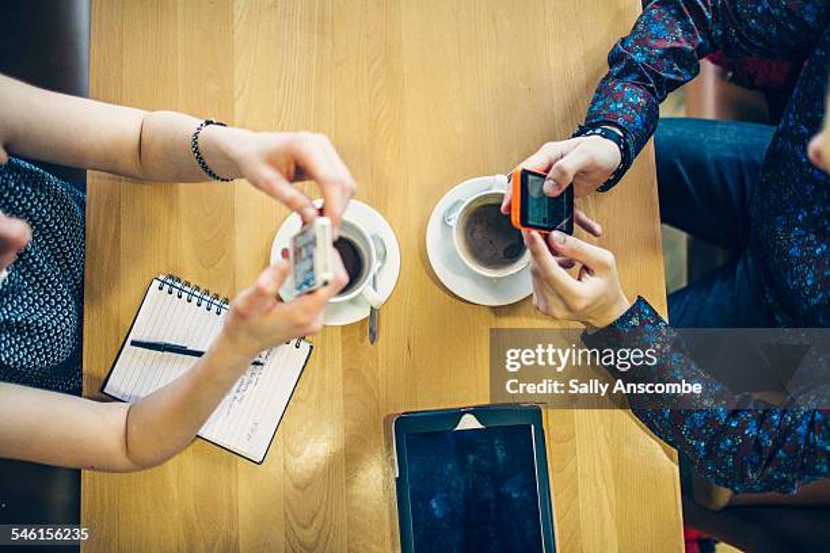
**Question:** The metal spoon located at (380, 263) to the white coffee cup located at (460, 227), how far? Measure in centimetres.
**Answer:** Best guess: 10.2 cm.

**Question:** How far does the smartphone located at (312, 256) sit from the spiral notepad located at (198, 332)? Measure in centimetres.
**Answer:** Roughly 27.3 cm.

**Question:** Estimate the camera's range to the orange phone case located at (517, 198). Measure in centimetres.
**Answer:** About 99.0 cm.

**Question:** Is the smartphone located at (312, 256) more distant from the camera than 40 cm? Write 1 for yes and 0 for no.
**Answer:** 1

